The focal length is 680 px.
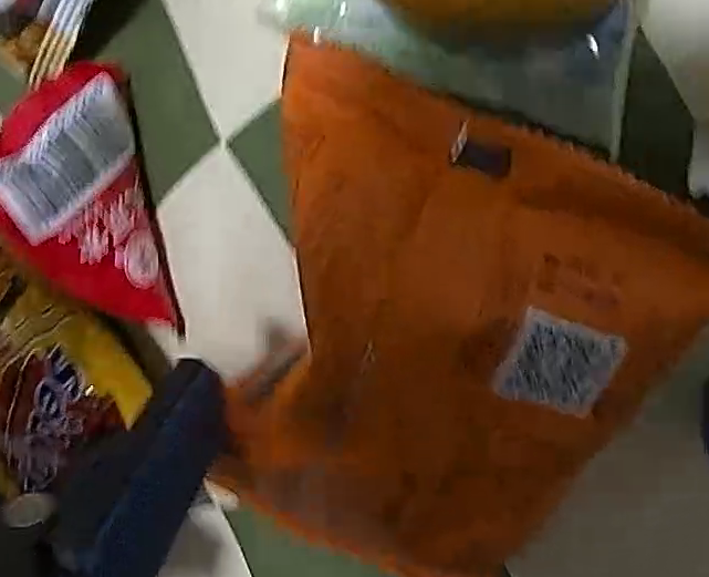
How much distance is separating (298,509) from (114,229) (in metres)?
0.074

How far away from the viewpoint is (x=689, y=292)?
9.7 cm

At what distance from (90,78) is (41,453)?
0.106 meters

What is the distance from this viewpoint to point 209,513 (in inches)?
7.91

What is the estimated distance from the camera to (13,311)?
0.581 ft

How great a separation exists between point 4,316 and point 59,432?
0.116 ft

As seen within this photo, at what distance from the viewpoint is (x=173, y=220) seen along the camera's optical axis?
0.518 ft

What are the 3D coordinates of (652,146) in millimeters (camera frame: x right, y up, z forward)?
(48, 22, 102)

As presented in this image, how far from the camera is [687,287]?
0.316 feet

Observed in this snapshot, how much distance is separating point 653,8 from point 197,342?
0.413 feet

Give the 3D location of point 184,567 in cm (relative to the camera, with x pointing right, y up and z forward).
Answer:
(-6.2, -9.9, 22.2)

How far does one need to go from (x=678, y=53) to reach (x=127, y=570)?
0.366 ft

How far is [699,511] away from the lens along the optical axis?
0.123 m

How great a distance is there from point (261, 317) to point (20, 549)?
0.088m

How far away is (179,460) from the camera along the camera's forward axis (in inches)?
4.02

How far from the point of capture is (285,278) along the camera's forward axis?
0.148 meters

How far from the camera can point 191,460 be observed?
10.6 cm

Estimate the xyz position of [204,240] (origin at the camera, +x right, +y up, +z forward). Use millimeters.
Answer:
(-35, 10, 155)
